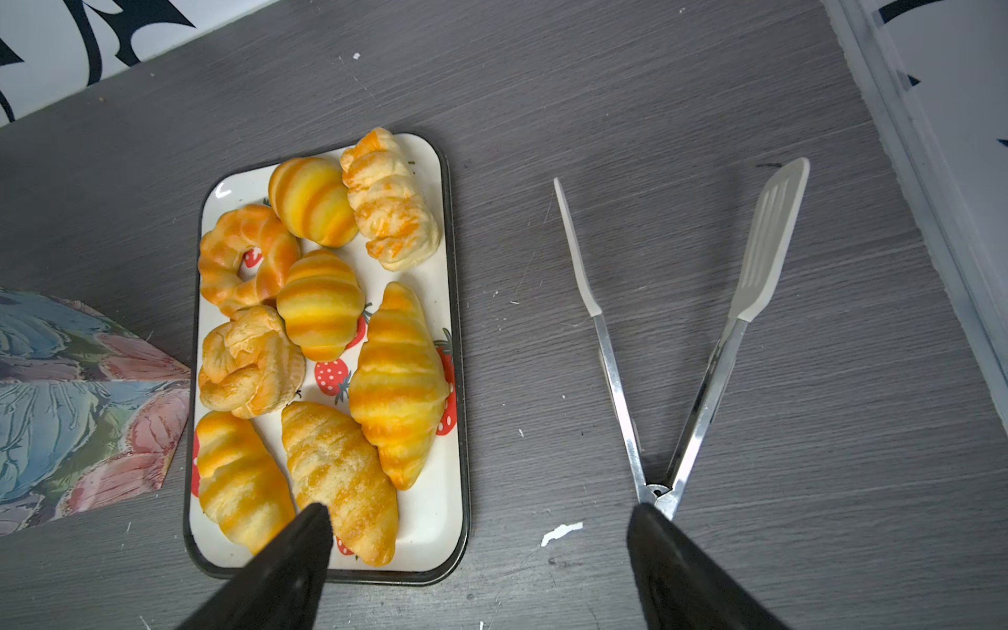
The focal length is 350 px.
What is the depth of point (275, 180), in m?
0.305
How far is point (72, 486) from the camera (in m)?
0.286
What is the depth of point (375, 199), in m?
0.284
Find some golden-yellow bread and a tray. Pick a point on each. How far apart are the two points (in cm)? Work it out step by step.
Golden-yellow bread: pixel (334, 466), depth ≈ 26.3 cm
Tray: pixel (436, 502), depth ≈ 28.3 cm
Gap in the image plane ≈ 8.1 cm
Depth gap = 28.3 - 26.3 = 2.0 cm
Total distance = sqrt(gap in the image plane^2 + depth gap^2) = sqrt(8.1^2 + 2.0^2) = 8.3 cm
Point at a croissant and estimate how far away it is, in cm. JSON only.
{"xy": [243, 484], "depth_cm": 29.2}
